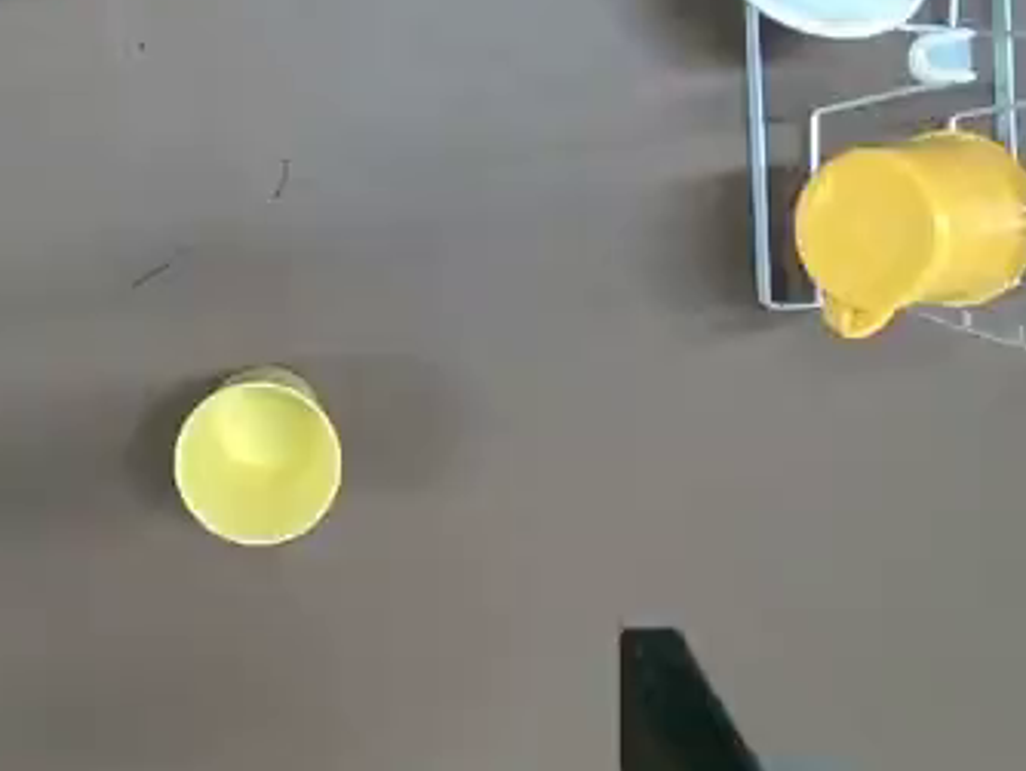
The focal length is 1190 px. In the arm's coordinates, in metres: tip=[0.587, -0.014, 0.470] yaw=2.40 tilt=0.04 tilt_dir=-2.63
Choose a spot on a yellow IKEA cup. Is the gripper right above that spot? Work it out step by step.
Yellow IKEA cup: at (932, 216)
Going straight down, the gripper lands at: (321, 254)
Offset right in the image ≈ 0.237 m
Offset up in the image ≈ 0.030 m
Image right, in the arm's axes = (cos(yaw), sin(yaw)) = (cos(2.40), sin(2.40)) = (-0.737, 0.675)
Image up, in the arm's axes = (-sin(yaw), cos(yaw)) = (-0.675, -0.737)
Move = offset right · image right + offset up · image up = 0.237 · (-0.737, 0.675) + 0.030 · (-0.675, -0.737) = (-0.195, 0.138) m
New position = tip + move = (0.587, -0.014) + (-0.195, 0.138) = (0.392, 0.124) m
Distance to move = √((-0.195)² + 0.138²) = 0.239 m
Lined up (within 0.02 m)? 0.239 ≥ 0.02, so no
